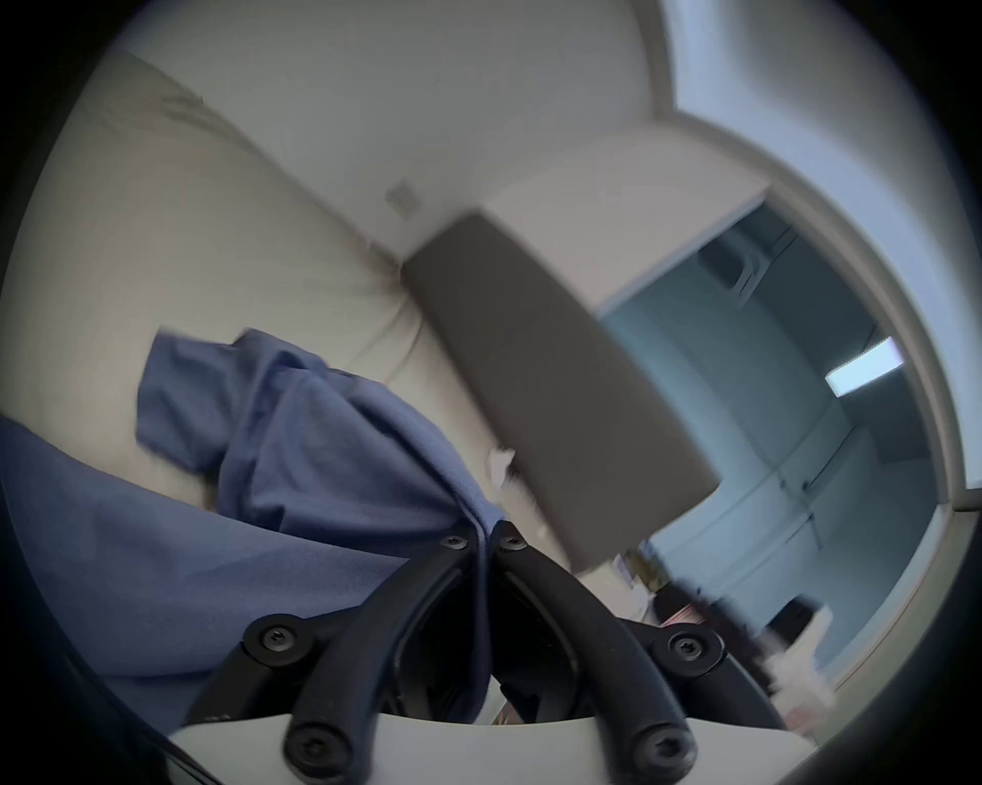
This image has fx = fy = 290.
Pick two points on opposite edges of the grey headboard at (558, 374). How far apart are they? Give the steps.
Real size ~ 44.4 cm
Endpoints: (488, 420), (612, 339)
Apparent size = sqrt((612 - 488)**2 + (420 - 339)**2) = 148 px
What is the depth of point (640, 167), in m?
0.975
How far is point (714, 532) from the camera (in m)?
2.259
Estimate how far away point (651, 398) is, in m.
0.708
